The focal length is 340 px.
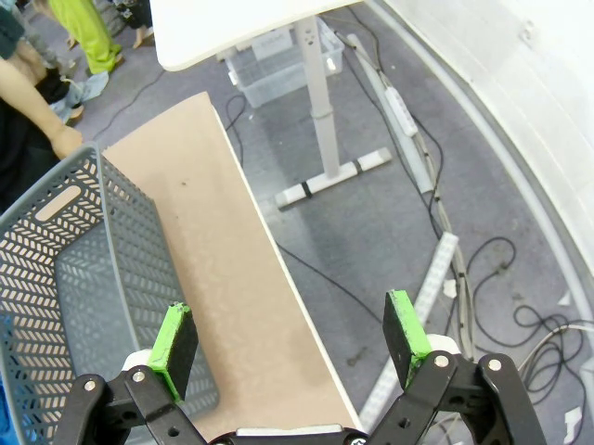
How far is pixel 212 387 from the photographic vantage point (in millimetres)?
313

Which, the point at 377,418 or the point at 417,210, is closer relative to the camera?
the point at 377,418

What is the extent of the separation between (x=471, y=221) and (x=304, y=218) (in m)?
0.674

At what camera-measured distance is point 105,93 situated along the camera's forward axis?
6.022 ft

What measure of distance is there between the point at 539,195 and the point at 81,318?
1547mm

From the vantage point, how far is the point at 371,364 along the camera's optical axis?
3.706 ft

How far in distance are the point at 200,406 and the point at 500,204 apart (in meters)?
1.355

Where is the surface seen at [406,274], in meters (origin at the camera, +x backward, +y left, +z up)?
(-1.207, -0.410, -0.162)

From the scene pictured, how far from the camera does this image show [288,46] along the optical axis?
1.620 metres

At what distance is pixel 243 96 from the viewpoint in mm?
1590

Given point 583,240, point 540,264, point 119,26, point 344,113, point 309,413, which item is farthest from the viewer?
point 119,26

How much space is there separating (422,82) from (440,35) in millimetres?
264

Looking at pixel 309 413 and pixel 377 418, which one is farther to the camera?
pixel 377 418

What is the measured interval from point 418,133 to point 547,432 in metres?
1.402

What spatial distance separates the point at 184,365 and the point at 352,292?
45.46 inches

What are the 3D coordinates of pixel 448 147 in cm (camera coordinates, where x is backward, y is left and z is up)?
(-132.9, -66.2, 36.4)

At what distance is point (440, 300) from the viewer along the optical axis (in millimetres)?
1148

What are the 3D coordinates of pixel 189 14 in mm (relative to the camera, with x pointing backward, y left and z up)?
(-552, 213, 436)

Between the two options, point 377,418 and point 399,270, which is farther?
point 399,270

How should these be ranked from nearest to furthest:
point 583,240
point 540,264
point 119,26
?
1. point 583,240
2. point 540,264
3. point 119,26

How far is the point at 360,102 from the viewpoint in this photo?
1.477m

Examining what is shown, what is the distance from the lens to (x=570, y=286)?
104.2cm

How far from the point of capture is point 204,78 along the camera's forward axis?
1684 mm
